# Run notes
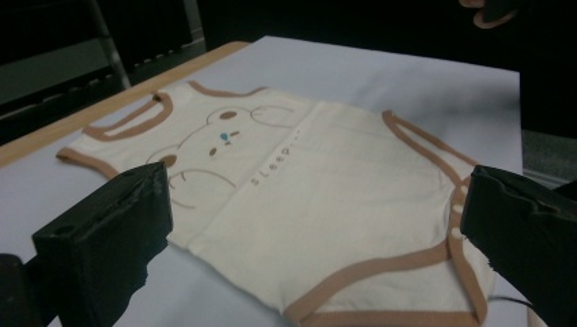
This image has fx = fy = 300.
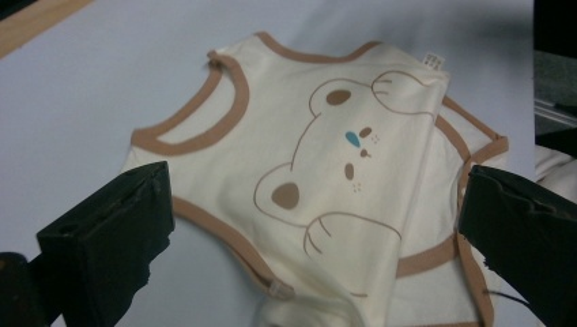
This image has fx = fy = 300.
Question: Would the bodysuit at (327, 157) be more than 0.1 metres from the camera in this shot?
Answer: yes

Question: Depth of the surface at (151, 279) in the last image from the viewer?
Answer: 0.187 metres

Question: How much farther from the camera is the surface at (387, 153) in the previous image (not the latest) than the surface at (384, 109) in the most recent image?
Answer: 0.052 metres

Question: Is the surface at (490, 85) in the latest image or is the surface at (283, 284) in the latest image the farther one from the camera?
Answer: the surface at (490, 85) in the latest image

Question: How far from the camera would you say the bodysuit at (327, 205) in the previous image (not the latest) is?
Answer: 0.264 metres

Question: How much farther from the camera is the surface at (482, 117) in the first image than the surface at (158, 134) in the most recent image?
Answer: 0.119 metres

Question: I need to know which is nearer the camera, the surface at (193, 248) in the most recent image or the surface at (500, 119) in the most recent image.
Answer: the surface at (193, 248) in the most recent image

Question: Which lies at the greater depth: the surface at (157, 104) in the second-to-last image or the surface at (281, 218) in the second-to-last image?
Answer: the surface at (157, 104) in the second-to-last image

